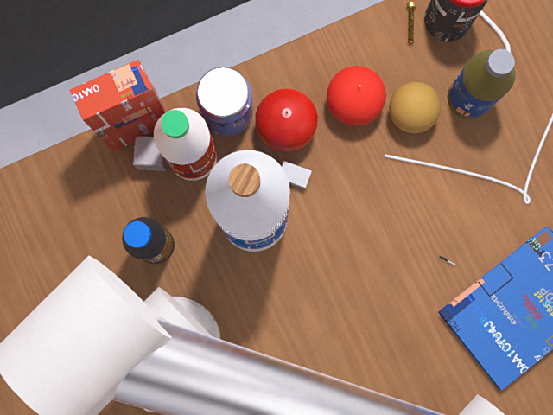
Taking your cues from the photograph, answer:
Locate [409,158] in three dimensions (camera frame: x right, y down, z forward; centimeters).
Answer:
(17.8, -6.5, 107.3)

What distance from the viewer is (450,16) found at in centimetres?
100.6

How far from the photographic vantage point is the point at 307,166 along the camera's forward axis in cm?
107.2

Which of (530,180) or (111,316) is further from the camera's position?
(530,180)

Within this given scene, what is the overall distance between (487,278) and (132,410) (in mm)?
488

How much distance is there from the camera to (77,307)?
0.579 metres

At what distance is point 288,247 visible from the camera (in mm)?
1057

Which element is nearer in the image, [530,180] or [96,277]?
[96,277]

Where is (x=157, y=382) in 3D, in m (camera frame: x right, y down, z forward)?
(-0.090, 0.133, 0.608)

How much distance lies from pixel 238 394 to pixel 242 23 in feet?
4.464

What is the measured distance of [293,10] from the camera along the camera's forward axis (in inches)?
73.73

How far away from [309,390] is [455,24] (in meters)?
0.560

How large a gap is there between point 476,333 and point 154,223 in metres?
0.433

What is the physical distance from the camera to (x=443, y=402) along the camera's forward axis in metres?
1.031

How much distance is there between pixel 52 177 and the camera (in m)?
1.070

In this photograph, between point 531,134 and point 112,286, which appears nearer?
point 112,286

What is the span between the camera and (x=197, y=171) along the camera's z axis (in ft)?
3.334

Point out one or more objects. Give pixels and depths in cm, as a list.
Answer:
- block (148, 155): 103.5 cm
- bolt (410, 22): 108.8 cm
